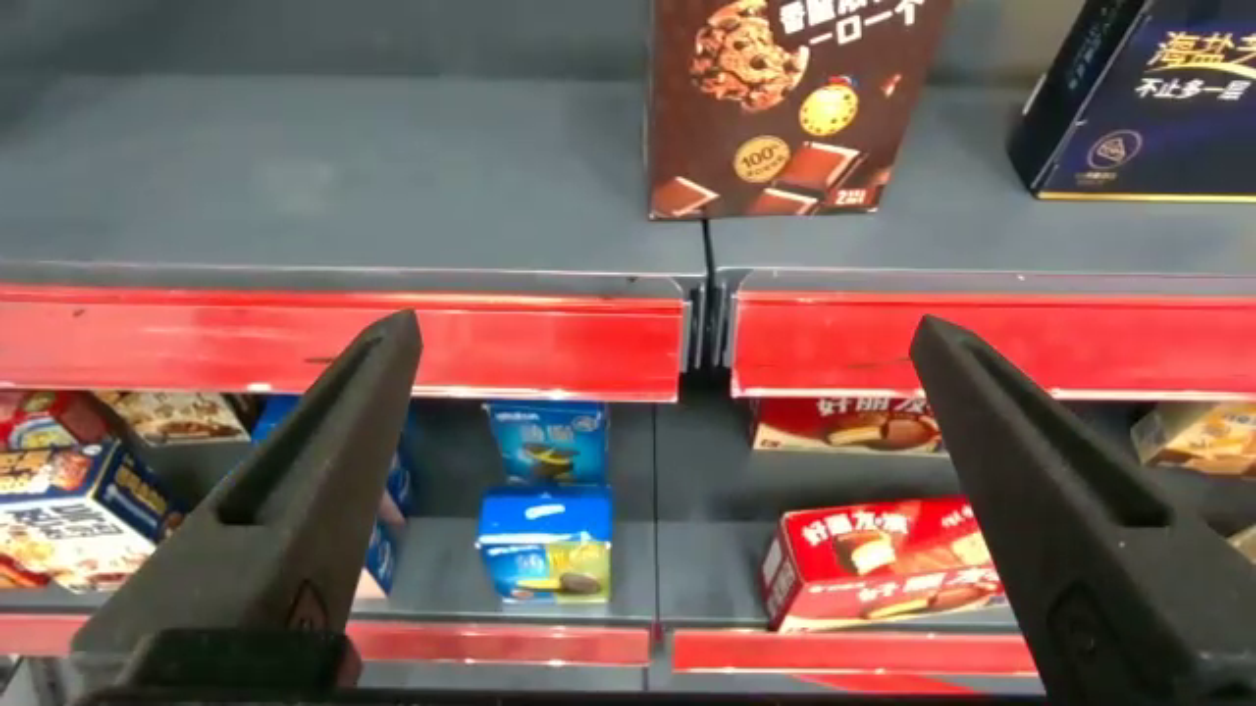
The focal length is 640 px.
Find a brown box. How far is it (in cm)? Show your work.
Pixel: (787, 79)
Endpoints: (650, 109), (909, 109)
Size in pixels = 909 - 650 = 259 px
Actual size: about 9.5 cm
Depth = focal length * actual size / size in pixels = 640 * 9.5 / 259 = 23.5 cm
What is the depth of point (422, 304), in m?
0.239
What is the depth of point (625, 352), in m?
0.247
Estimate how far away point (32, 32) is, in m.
0.352
